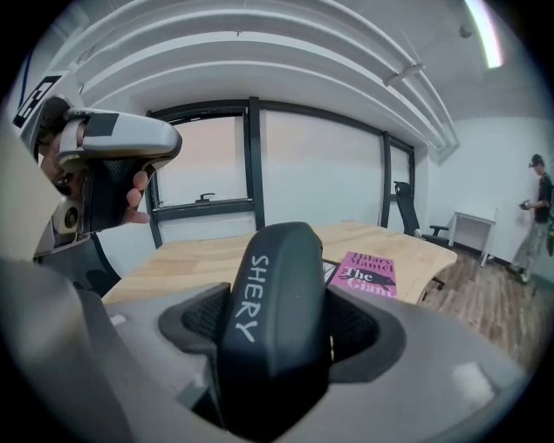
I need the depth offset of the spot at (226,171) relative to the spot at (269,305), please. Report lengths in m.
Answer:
0.963 meters
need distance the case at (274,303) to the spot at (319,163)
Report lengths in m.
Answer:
1.378 meters
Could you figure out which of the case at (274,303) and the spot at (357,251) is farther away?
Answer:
The spot at (357,251)
